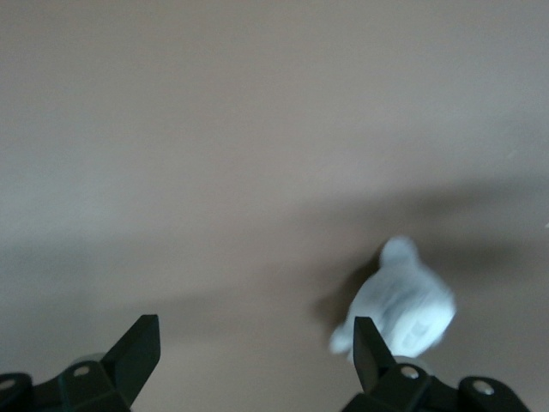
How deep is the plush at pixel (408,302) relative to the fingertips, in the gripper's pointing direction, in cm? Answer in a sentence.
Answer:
In the gripper's forward direction, the gap from the tips to the plush at pixel (408,302) measures 9.5 centimeters.
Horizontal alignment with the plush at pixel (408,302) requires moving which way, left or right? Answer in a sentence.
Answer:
To reach the plush at pixel (408,302), the hand has to go right.
